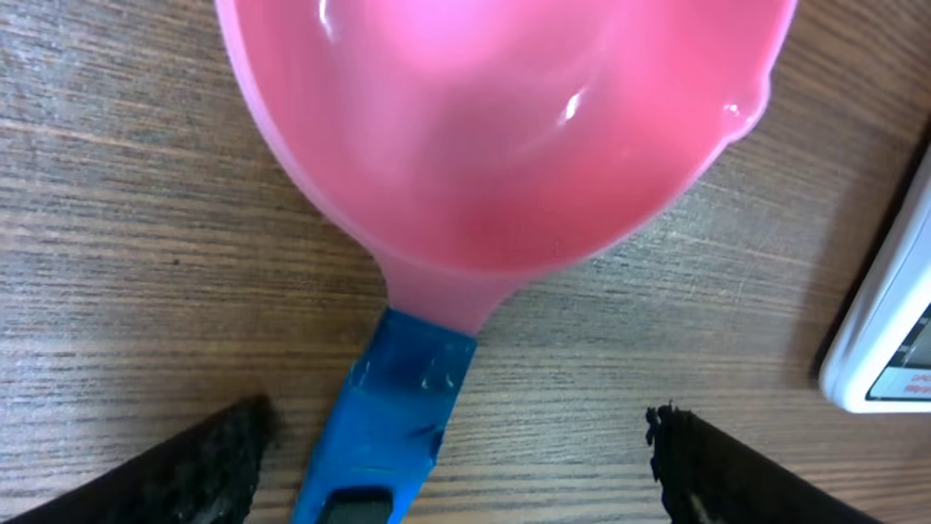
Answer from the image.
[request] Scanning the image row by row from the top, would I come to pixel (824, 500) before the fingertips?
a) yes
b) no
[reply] b
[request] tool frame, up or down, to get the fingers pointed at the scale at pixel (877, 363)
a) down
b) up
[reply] a
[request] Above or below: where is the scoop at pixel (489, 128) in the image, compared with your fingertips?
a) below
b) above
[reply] b
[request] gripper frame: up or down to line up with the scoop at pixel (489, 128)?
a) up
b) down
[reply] a
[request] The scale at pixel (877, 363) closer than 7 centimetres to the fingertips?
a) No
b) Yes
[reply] a
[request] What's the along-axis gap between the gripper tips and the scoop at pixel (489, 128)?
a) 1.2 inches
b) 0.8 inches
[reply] b
